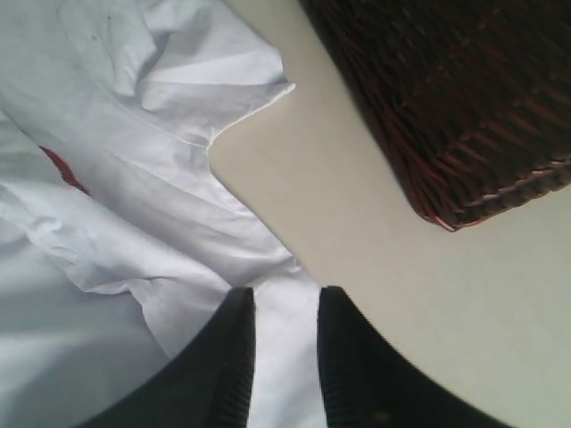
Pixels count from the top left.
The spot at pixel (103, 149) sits 30.4 cm from the camera.
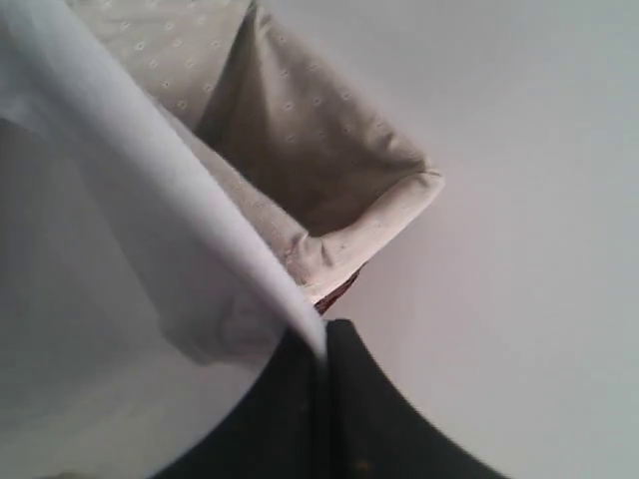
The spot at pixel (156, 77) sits 48.9 cm from the camera.
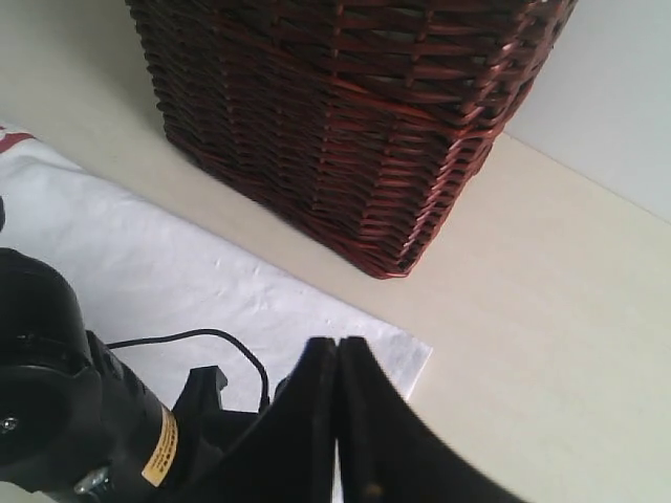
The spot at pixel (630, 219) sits 52.1 cm from the camera.
